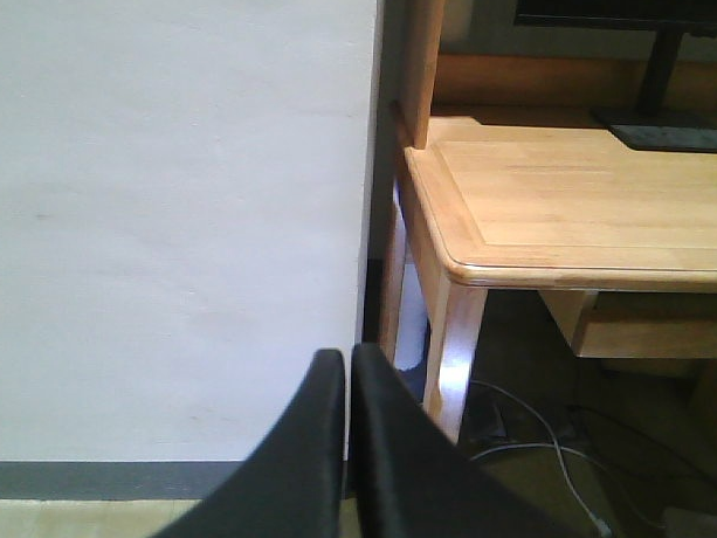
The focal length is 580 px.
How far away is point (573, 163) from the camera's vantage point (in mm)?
763

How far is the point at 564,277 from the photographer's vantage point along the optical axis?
546 millimetres

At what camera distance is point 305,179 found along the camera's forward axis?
0.790m

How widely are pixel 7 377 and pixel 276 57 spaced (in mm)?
690

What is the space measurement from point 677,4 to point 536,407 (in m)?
0.946

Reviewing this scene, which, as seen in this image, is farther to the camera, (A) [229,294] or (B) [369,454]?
(A) [229,294]

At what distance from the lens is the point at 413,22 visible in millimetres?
775

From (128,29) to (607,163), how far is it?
2.044 feet

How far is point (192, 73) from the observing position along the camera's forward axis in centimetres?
70.4

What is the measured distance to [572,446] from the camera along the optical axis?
1.332m

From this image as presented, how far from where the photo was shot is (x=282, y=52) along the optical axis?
0.697 meters

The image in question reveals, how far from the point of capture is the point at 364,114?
74.4 cm

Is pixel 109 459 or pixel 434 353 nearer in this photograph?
pixel 434 353

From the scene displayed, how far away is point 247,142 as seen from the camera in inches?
29.81

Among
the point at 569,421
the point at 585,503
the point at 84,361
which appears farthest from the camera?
the point at 569,421

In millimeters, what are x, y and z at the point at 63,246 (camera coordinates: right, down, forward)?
(-422, -33, 827)

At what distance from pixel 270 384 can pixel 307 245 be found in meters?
0.281

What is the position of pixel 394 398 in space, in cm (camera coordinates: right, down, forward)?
(0.6, 2.1, 9.5)

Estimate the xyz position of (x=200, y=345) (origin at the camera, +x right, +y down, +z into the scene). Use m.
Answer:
(-0.254, 0.124, 0.938)

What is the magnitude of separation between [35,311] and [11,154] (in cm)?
25.7

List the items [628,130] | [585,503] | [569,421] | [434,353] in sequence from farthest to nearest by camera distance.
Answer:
[569,421] → [585,503] → [628,130] → [434,353]

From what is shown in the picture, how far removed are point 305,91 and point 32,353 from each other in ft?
2.009

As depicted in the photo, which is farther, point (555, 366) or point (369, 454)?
point (555, 366)
